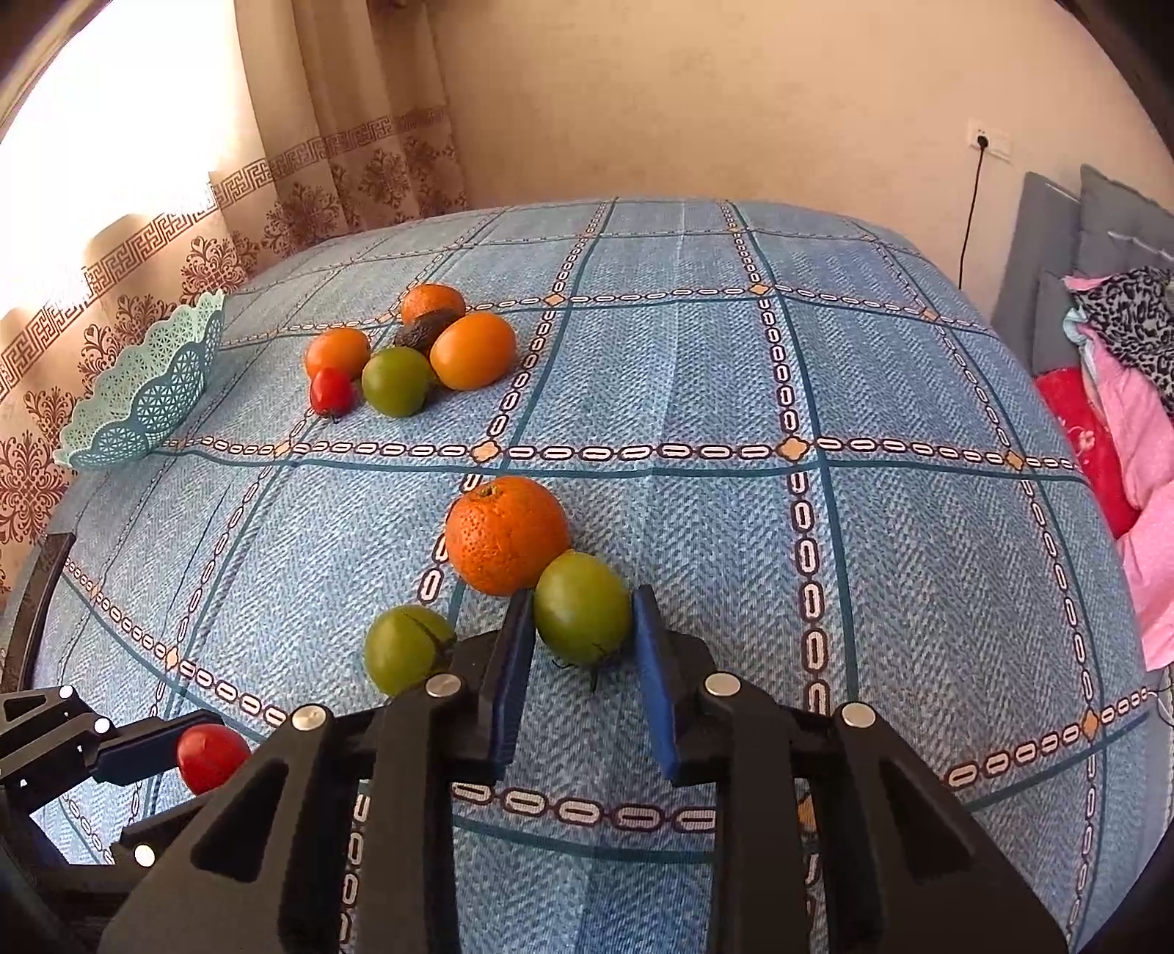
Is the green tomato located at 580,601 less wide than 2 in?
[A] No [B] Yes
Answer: B
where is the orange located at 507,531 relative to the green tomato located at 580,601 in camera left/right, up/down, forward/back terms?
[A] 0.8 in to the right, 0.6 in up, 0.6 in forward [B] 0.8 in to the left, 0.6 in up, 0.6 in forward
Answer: B
